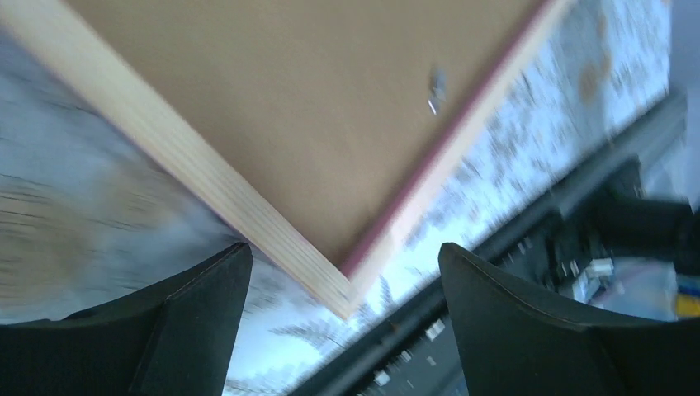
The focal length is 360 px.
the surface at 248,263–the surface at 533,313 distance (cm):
10.5
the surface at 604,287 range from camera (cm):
39.6
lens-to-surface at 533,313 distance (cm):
7.4
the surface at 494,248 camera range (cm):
26.8
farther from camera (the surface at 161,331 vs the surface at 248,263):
surface at 248,263
